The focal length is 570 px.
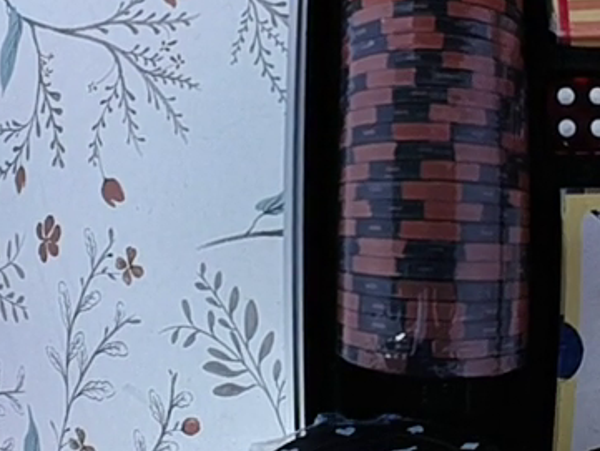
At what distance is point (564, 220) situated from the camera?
10.2cm

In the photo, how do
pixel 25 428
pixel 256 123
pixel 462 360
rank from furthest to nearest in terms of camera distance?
pixel 25 428
pixel 256 123
pixel 462 360

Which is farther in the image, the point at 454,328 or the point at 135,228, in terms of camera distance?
the point at 135,228

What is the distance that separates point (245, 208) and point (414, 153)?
7.6 centimetres

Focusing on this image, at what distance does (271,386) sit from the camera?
15.9 centimetres

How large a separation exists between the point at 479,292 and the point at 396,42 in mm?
48

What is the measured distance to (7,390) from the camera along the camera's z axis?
217 millimetres

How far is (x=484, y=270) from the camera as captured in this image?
0.096 metres

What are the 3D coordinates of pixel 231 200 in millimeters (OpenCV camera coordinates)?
(-20, -7, 166)

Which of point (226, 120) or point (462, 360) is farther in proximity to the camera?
point (226, 120)

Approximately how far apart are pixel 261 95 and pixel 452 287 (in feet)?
0.300

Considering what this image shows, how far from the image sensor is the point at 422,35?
9.7cm

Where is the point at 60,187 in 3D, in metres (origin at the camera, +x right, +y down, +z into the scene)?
(-0.091, -0.014, 0.202)

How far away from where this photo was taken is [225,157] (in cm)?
16.8

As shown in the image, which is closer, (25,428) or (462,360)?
(462,360)

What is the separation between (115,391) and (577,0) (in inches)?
7.16

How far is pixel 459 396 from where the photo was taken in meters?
0.111

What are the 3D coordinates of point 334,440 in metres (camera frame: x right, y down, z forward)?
(0.005, 0.034, 0.086)

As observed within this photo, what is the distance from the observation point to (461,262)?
0.095m

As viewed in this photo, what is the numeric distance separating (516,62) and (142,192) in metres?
0.126

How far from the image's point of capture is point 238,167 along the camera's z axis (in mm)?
166

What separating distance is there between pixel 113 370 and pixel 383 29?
0.146m

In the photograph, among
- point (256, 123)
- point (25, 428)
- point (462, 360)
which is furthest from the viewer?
point (25, 428)
